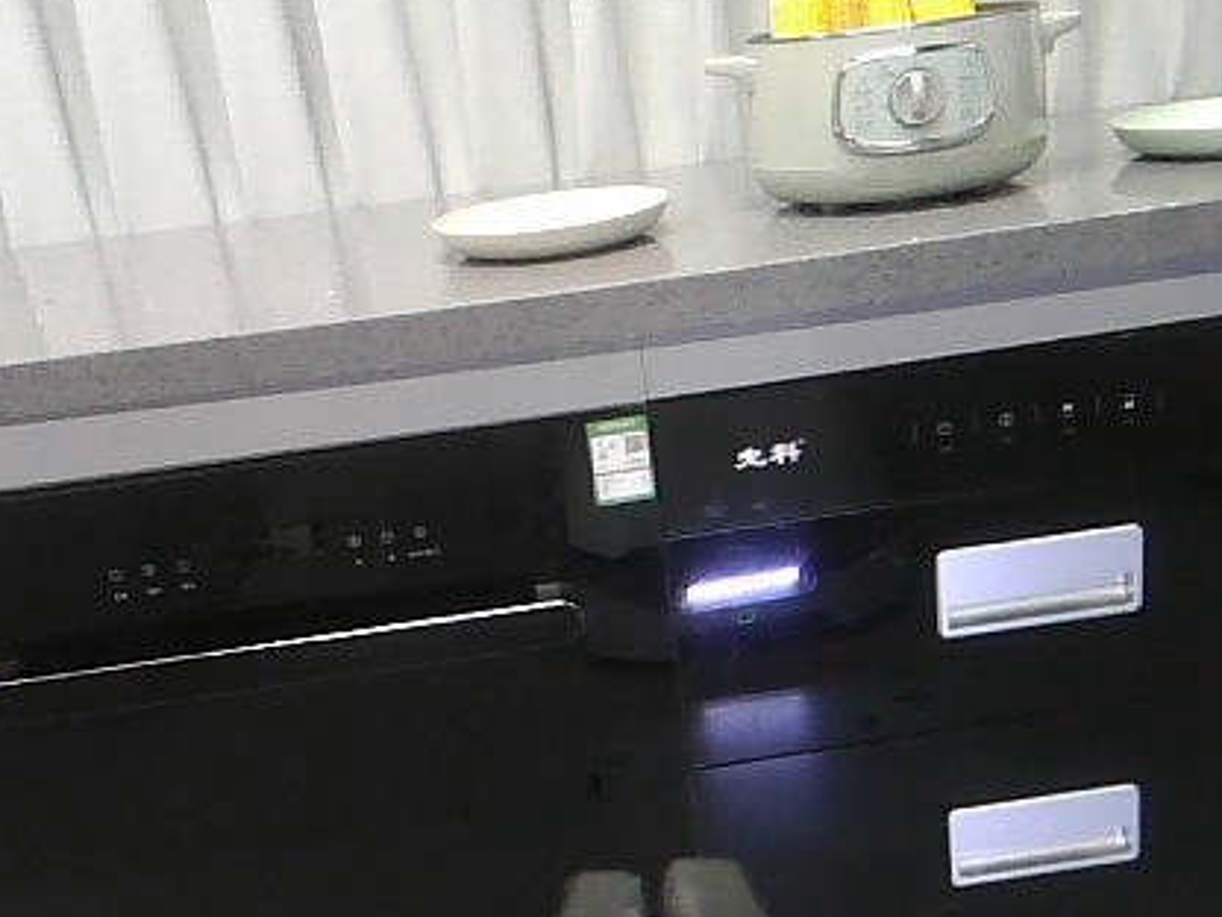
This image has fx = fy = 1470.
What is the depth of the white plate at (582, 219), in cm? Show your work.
True span ≈ 16.9 cm
Endpoints: (446, 239), (661, 208)
Apparent span = √((661 − 446)² + (239 − 208)²) = 217 px
Depth = focal length × true span ÷ apparent span = 1470 × 16.9 ÷ 217 = 114.5 cm
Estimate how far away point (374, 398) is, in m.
1.047
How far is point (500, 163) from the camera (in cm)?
160.2
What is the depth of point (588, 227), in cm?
111.8
